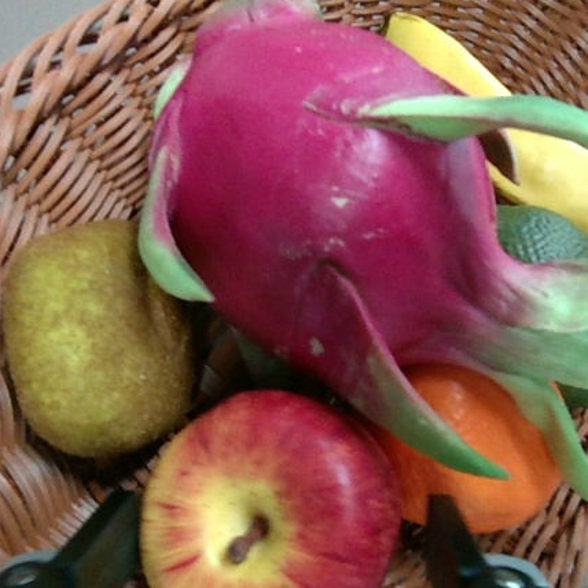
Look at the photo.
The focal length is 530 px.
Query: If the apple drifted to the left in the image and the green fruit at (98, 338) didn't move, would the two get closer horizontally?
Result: yes
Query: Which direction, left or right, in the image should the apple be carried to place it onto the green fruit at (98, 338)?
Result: left
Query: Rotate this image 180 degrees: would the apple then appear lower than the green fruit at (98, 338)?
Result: no
